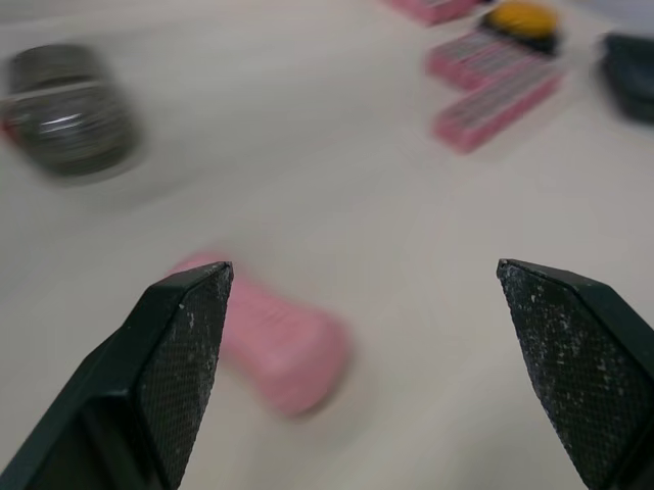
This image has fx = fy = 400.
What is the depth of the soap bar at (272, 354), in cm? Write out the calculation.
Real span ≈ 3.7 cm
Endpoints: (257, 388), (297, 304)
Span in the image = √((297 − 257)² + (388 − 304)²) = 93 px
Distance from the camera = focal length × real span / span in the image = 400 × 3.7 / 93 = 15.9 cm
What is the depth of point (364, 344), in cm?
17.7
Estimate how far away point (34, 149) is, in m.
0.235
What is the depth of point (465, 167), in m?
0.279
